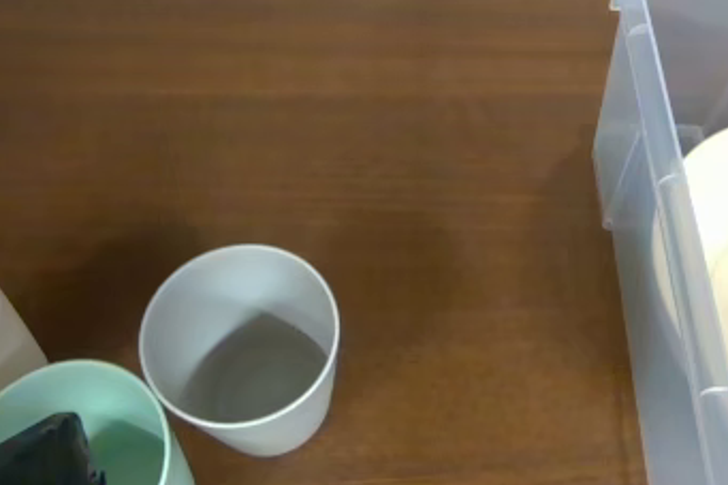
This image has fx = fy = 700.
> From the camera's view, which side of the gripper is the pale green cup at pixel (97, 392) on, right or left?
left
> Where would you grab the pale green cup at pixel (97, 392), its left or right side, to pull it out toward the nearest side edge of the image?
left
